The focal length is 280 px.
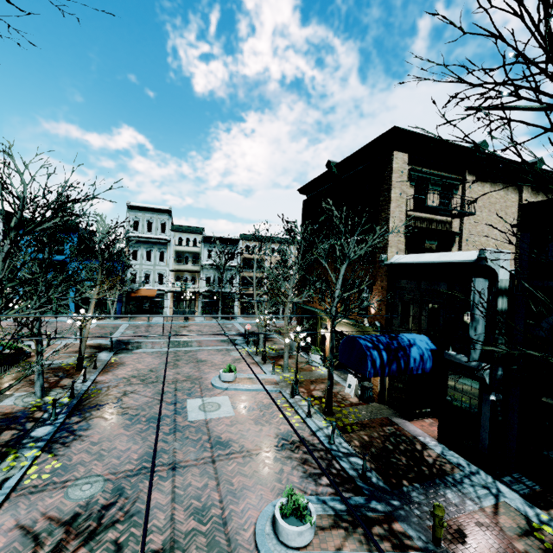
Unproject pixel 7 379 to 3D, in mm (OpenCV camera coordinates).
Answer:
(-14548, 5581, 14945)

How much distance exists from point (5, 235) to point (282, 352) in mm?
34395

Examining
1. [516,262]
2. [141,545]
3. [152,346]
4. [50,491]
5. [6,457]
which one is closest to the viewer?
[141,545]

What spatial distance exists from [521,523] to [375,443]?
438 cm

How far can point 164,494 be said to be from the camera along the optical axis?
811 cm

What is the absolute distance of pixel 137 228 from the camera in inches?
1399

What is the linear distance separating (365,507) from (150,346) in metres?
20.0

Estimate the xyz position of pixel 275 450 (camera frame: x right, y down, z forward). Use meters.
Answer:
(-0.05, 6.55, 10.40)

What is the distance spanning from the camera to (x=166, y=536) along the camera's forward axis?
6.86m

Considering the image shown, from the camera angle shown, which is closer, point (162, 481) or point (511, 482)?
point (162, 481)

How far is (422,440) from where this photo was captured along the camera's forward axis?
11352 millimetres

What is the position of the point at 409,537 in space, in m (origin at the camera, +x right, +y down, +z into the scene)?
(3.38, 6.67, 7.05)

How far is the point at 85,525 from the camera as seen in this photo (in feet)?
23.0

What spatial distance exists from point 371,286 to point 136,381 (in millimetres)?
14457

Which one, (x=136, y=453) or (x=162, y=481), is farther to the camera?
(x=136, y=453)

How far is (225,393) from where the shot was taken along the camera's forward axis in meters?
15.0

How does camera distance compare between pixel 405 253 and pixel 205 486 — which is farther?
pixel 405 253

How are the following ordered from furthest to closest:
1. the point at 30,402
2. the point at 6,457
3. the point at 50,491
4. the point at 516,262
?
the point at 516,262, the point at 30,402, the point at 6,457, the point at 50,491

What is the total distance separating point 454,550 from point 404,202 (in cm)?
1315

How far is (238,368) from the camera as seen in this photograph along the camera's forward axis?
1891cm

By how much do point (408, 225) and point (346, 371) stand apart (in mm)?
10397

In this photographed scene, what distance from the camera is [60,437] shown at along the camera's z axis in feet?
34.3

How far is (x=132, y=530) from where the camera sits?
6949 millimetres
